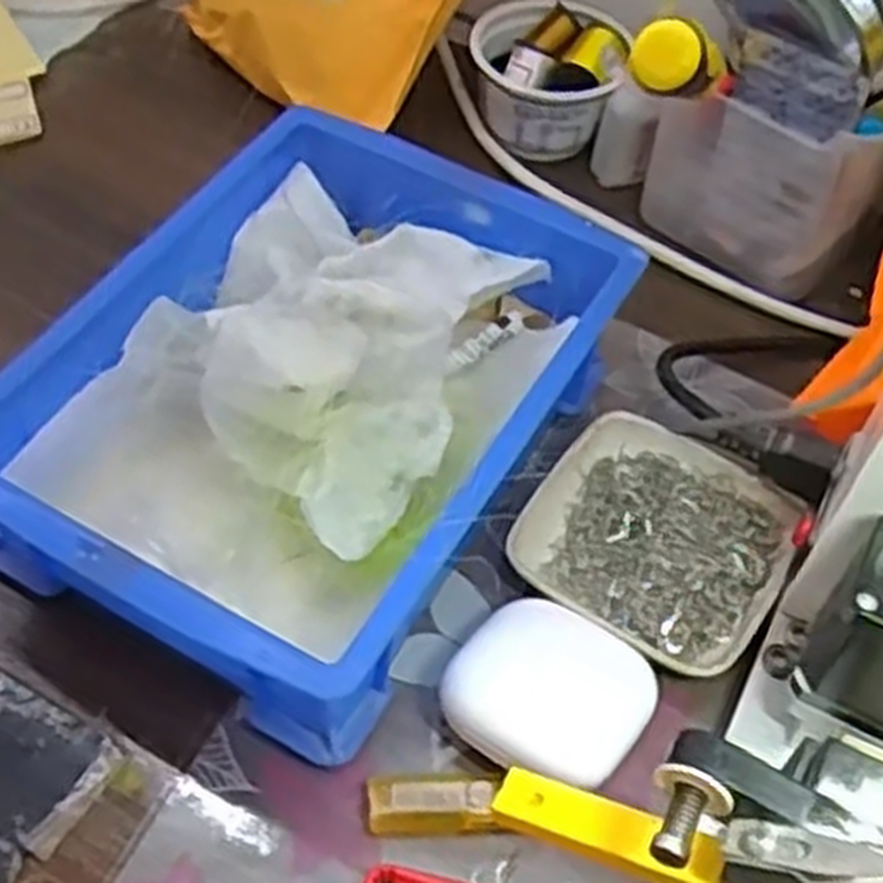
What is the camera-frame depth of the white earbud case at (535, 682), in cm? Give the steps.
Edge pixels: (464, 642), (633, 747)
True span across the line of sight: about 7.1 cm
Apparent span = sqrt((633 - 464)^2 + (747 - 642)^2) = 199 px
Focal length: about 1170 px
Depth = focal length * true span / apparent span = 1170 * 7.1 / 199 = 41.7 cm
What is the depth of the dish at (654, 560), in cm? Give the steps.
Edge pixels: (546, 474), (771, 609)
True span across the line of sight: about 10.4 cm
Apparent span = sqrt((771 - 546)^2 + (609 - 474)^2) = 262 px
Depth = focal length * true span / apparent span = 1170 * 10.4 / 262 = 46.4 cm
